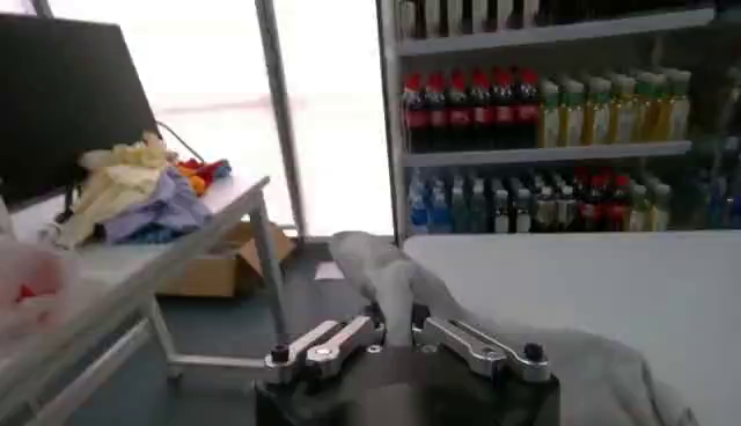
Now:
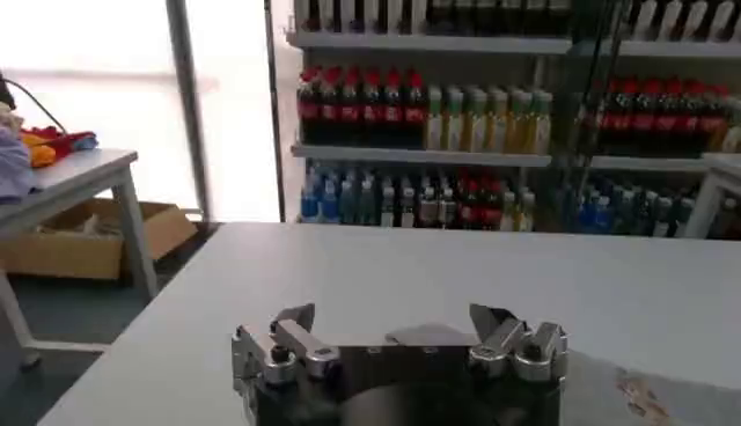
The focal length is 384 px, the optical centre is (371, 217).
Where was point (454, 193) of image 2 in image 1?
[574, 191]
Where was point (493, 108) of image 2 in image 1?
[618, 95]
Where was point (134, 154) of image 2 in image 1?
[267, 178]
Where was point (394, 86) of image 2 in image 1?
[504, 85]
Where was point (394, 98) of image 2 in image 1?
[507, 98]
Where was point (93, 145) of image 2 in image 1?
[228, 172]
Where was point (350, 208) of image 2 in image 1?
[461, 214]
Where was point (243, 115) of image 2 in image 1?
[334, 130]
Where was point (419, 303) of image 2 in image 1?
[683, 316]
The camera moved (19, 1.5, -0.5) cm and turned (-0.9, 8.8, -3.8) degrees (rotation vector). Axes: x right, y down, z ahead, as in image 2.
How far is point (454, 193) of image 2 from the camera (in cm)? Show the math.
Same point in image 1: (574, 191)
Lens distortion: small
Without the rotation = (574, 191) rotated by (0.9, -8.8, 3.8) degrees = (505, 198)
Parallax in x = 505 - 454 = 51 px
Pixels from centre = 505 - 371 = 134 px
Depth = (focal length × move right - pixels from centre × move ahead) / parallax = (384 × 19 - 134 × (-0.5)) / 51 = (7296 - (-67)) / 51 = 7363 / 51 = 144.4 cm
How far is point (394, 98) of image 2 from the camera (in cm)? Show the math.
Same point in image 1: (507, 98)
Lens distortion: small
Without the rotation = (507, 98) rotated by (0.9, -8.8, 3.8) degrees = (451, 104)
Parallax in x = 451 - 394 = 57 px
Pixels from centre = 451 - 371 = 80 px
Depth = (focal length × move right - pixels from centre × move ahead) / parallax = (384 × 19 - 80 × (-0.5)) / 57 = (7296 - (-40)) / 57 = 7336 / 57 = 128.7 cm
